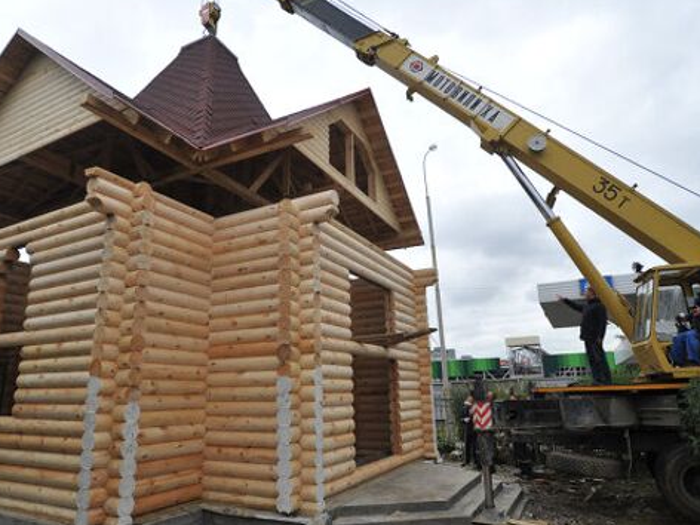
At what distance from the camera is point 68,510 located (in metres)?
6.26

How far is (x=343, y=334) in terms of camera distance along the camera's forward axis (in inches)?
346

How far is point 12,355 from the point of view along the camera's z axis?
1101 cm

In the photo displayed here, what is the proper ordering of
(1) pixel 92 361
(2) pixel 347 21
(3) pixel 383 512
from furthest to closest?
(2) pixel 347 21 → (3) pixel 383 512 → (1) pixel 92 361

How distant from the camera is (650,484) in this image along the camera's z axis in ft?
37.3

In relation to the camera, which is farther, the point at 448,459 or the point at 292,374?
the point at 448,459

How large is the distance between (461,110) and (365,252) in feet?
13.4

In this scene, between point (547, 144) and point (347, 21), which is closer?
point (547, 144)

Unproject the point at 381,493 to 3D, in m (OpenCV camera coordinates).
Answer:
(0.50, 3.74, 8.29)

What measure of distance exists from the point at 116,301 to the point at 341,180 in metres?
5.23

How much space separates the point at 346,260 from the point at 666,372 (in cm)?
564

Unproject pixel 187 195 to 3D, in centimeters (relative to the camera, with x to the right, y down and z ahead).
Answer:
(-364, -151, 1103)

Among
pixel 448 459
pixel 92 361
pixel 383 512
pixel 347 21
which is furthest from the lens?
pixel 448 459

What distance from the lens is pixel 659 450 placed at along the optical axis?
9.11 meters

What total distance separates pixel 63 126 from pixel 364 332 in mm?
7855

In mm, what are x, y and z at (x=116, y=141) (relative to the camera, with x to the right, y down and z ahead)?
(-4470, -2310, 9340)

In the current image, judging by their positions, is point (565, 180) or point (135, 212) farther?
point (565, 180)

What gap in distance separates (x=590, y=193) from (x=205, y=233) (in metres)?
7.36

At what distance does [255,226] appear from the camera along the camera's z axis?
26.8 feet

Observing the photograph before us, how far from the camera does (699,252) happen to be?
9.30 m

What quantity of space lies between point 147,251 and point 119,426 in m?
2.39

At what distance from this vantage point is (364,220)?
13171 millimetres

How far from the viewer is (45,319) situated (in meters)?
7.31
